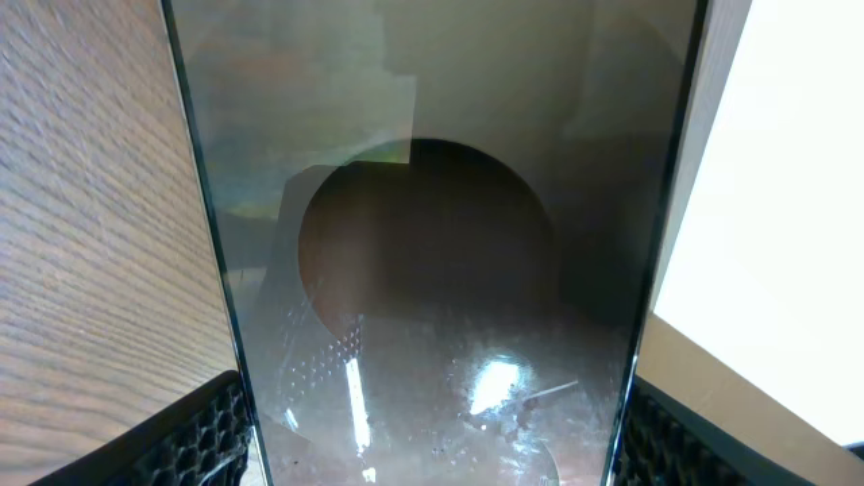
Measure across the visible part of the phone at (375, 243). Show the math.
Real size ~ 7.5 cm
Opposite edges: (215, 243), (659, 243)
Apparent size = 659 - 215 = 444 px
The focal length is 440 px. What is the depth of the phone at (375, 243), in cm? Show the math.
Distance = focal length * real size / apparent size = 440 * 7.5 / 444 = 7.4 cm
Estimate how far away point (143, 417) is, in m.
0.21
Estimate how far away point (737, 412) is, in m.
0.79
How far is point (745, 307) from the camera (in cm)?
67.0
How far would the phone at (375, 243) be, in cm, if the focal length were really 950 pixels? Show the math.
Distance = focal length * real size / apparent size = 950 * 7.5 / 444 = 16.0 cm
